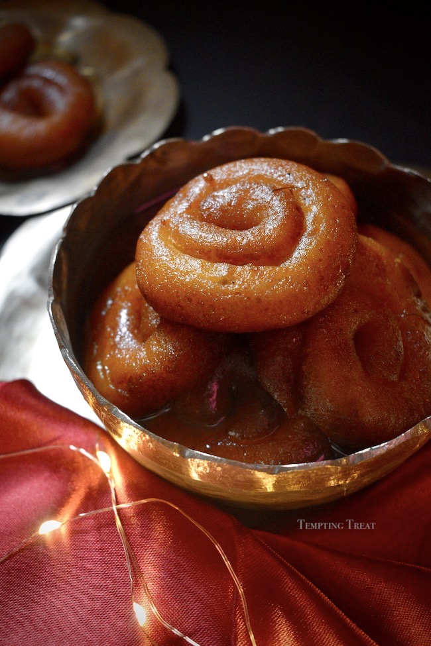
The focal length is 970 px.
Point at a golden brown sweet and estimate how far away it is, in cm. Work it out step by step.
Location: (247, 247)
Endpoints: (138, 277), (355, 219)
Size in the image = sqrt((355 - 138)**2 + (277 - 219)**2) = 225 px
Actual size ~ 7.3 cm
Distance = focal length * actual size / size in the image = 970 * 7.3 / 225 = 31.5 cm
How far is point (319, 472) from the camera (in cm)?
30.4
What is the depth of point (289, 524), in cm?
35.2
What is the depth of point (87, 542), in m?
0.347
